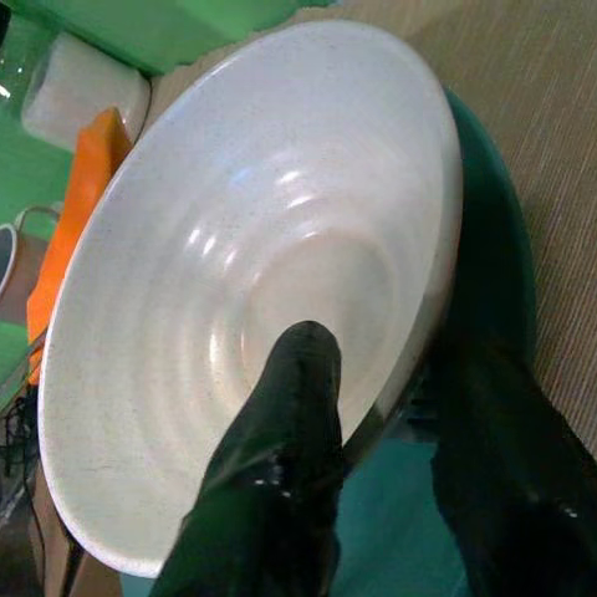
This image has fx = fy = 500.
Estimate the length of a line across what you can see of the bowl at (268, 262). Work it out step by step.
True span ≈ 14.2 cm
Opposite edges: (109, 563), (390, 35)
Span in pixels = sqrt((390 - 109)^2 + (563 - 35)^2) = 598 px
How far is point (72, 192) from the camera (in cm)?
36.7
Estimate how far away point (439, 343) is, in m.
0.083
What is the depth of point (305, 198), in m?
0.179
